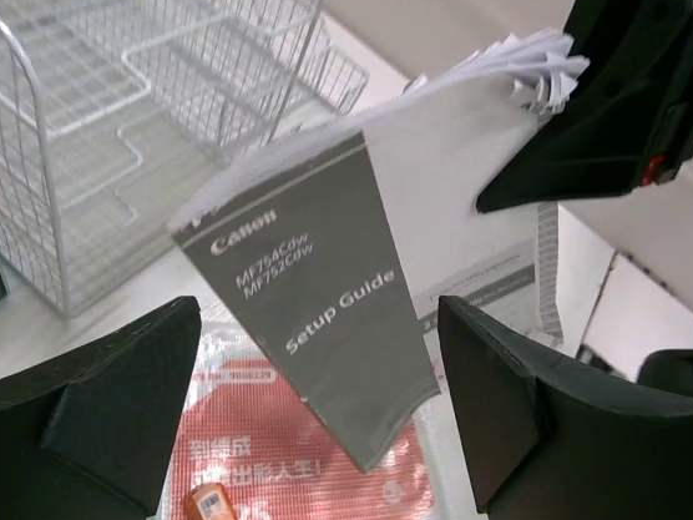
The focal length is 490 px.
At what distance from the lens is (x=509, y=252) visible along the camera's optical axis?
0.297m

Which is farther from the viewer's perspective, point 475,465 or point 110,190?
point 110,190

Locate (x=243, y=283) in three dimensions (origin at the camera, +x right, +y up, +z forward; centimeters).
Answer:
(-4.4, -1.0, 20.8)

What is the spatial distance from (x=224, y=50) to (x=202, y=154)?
0.176 metres

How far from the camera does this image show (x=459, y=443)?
17.74 inches

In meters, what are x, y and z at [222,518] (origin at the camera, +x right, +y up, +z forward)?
(-0.086, -0.178, 0.335)

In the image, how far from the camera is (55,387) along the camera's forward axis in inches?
3.07

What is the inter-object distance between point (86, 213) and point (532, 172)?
37.2cm

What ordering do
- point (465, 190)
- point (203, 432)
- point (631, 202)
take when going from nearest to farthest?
point (465, 190) → point (203, 432) → point (631, 202)

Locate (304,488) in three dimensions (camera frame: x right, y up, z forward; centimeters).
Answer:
(-3.3, -17.7, 38.0)

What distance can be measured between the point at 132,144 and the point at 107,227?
10.4 cm

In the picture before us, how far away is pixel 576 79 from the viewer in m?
0.232

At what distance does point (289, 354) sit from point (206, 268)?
71 millimetres

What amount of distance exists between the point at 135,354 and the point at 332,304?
0.486 ft

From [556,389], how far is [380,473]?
0.369 metres

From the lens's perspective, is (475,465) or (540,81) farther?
(540,81)

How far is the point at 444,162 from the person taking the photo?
23.1 cm

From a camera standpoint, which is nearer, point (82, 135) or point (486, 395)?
point (486, 395)

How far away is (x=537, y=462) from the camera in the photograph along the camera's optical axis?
77 millimetres

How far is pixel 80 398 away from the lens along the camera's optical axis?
81 mm

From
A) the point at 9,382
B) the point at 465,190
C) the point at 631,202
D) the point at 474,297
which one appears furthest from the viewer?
the point at 631,202

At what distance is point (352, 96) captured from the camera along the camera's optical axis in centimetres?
61.6

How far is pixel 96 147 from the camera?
46.4 cm
